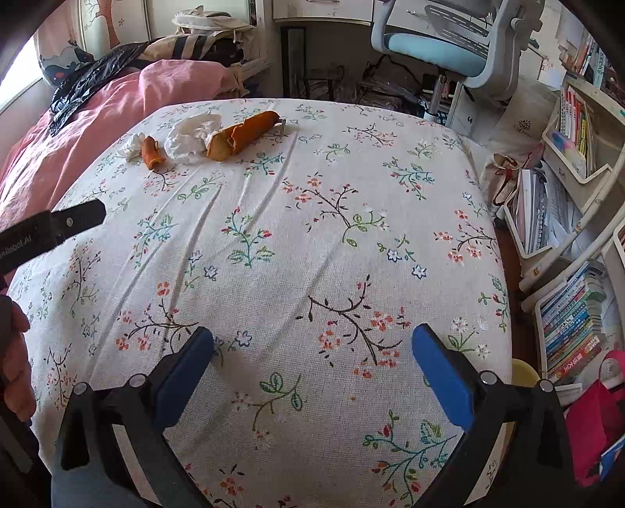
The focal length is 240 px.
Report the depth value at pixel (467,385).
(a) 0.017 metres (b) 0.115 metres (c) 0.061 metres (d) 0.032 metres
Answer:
(c) 0.061 metres
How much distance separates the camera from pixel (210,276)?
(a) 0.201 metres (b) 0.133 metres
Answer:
(b) 0.133 metres
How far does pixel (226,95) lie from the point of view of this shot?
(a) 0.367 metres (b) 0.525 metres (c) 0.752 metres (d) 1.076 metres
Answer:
(b) 0.525 metres
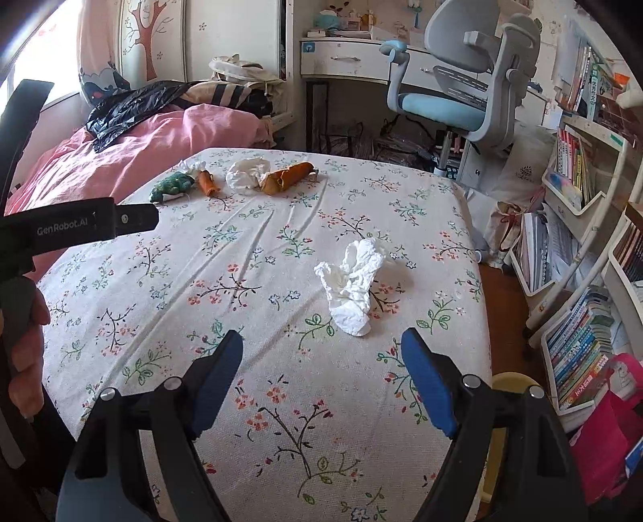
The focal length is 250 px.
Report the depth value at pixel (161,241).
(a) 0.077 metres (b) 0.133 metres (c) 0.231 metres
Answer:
(c) 0.231 metres
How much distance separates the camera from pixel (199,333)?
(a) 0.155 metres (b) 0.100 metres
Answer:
(a) 0.155 metres
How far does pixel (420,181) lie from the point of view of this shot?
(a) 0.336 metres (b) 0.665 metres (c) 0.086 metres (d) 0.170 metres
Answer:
(a) 0.336 metres
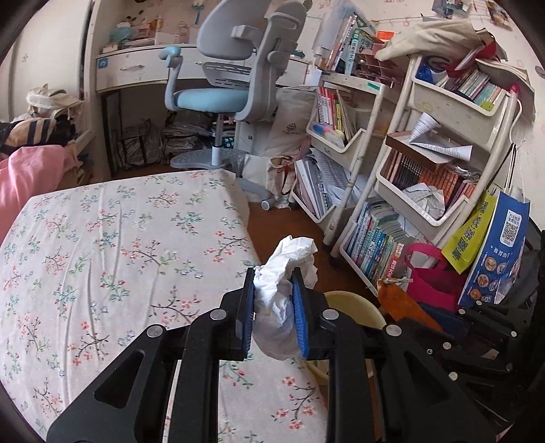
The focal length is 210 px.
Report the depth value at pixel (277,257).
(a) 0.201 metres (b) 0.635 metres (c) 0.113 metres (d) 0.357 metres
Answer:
(c) 0.113 metres
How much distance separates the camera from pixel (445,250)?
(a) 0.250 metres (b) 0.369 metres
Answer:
(b) 0.369 metres
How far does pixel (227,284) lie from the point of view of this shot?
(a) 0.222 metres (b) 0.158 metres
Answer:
(a) 0.222 metres
